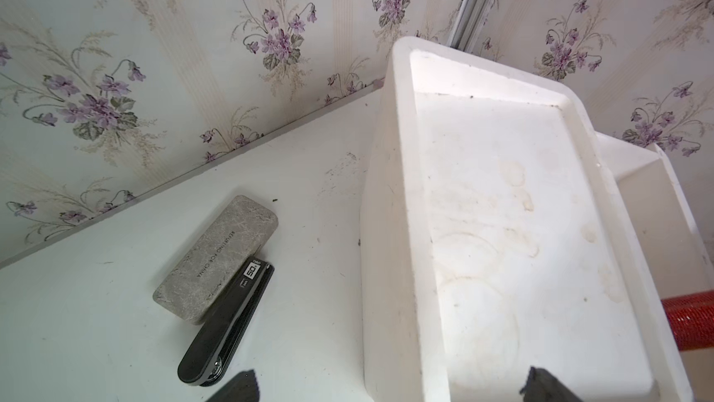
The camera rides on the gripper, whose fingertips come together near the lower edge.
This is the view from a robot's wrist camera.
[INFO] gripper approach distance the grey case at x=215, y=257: 24.7 cm.
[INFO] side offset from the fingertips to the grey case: 23.2 cm to the left.
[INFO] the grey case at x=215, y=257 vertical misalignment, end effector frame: 10.9 cm down.
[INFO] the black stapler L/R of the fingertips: Left.
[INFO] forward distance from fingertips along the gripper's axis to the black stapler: 17.8 cm.
